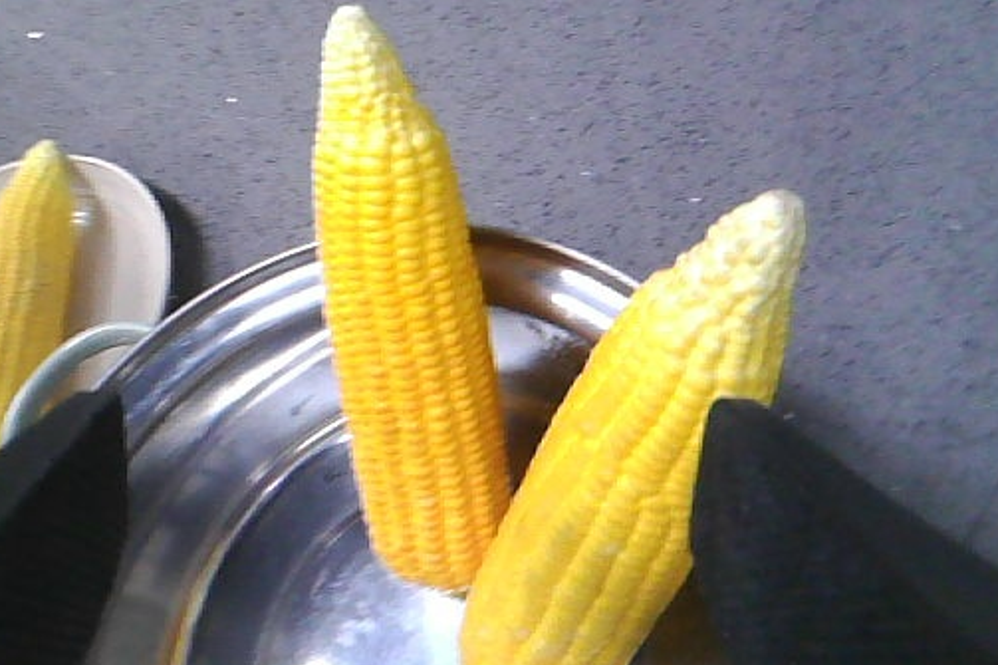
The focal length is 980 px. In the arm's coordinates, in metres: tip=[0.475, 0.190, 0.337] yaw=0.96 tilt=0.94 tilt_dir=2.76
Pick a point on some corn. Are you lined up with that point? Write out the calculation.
Corn: pixel (407, 320)
Going straight down, the gripper lands at: (584, 646)
Error right in the image ≈ -0.036 m
Error up in the image ≈ 0.075 m
Image right, in the arm's axes = (cos(yaw), sin(yaw)) = (cos(0.96), sin(0.96)) = (0.574, 0.819)
Image up, in the arm's axes = (-sin(yaw), cos(yaw)) = (-0.819, 0.574)
Move = error right × image right + error up × image up = -0.036 × (0.574, 0.819) + 0.075 × (-0.819, 0.574) = (-0.082, 0.014) m
Goal = tip + move = (0.475, 0.190) + (-0.082, 0.014) = (0.393, 0.204) m
Distance to move = √((-0.082)² + 0.014²) = 0.083 m
Lined up (within 0.02 m)? 0.083 ≥ 0.02, so no
